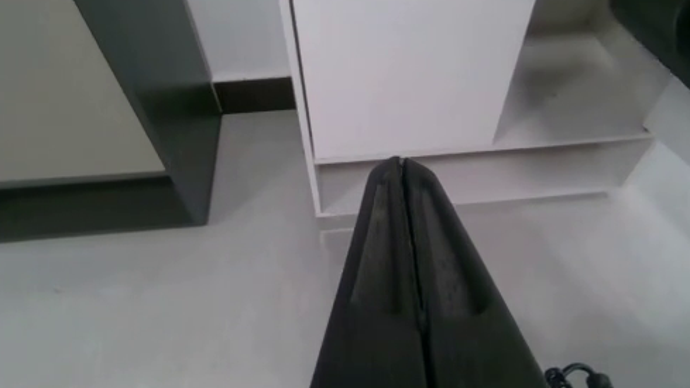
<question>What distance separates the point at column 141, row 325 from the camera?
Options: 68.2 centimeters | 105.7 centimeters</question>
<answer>68.2 centimeters</answer>
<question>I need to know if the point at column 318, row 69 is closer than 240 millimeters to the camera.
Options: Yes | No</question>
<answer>No</answer>
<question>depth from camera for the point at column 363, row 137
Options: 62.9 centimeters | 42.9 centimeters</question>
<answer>62.9 centimeters</answer>
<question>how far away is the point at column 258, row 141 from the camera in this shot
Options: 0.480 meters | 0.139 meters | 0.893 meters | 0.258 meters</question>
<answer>0.893 meters</answer>
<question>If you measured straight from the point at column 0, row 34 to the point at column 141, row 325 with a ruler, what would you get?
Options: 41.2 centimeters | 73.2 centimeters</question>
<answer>41.2 centimeters</answer>
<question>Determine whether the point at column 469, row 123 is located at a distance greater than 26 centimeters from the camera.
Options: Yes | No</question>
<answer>Yes</answer>
